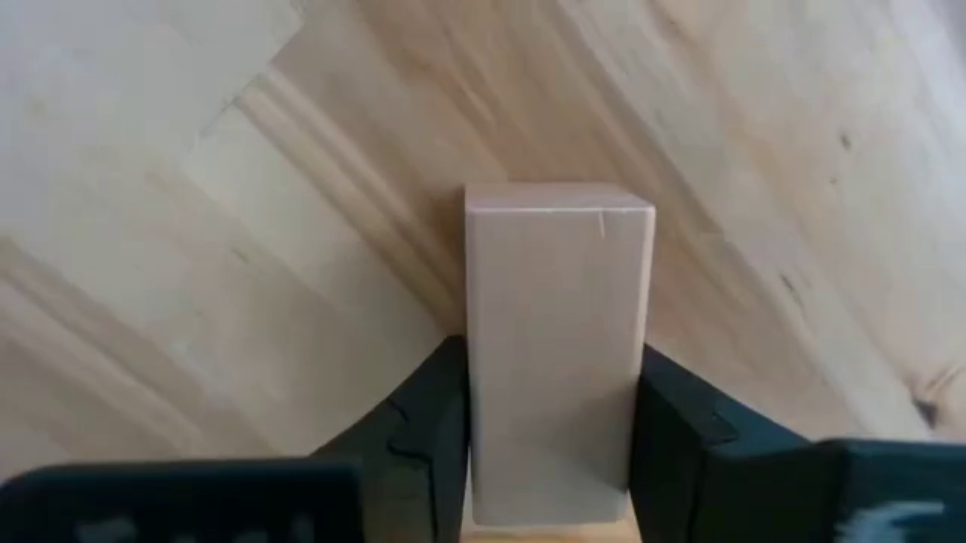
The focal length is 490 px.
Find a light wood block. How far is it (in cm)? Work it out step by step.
Position in the image: (556, 349)
Edges: (468, 355), (640, 355)
Apparent span = 640 - 468 = 172 px
True span: about 3.0 cm
Distance from the camera = focal length * true span / apparent span = 490 * 3.0 / 172 = 8.5 cm
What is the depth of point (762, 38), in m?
0.104
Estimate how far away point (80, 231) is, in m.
0.105
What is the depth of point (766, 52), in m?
0.104
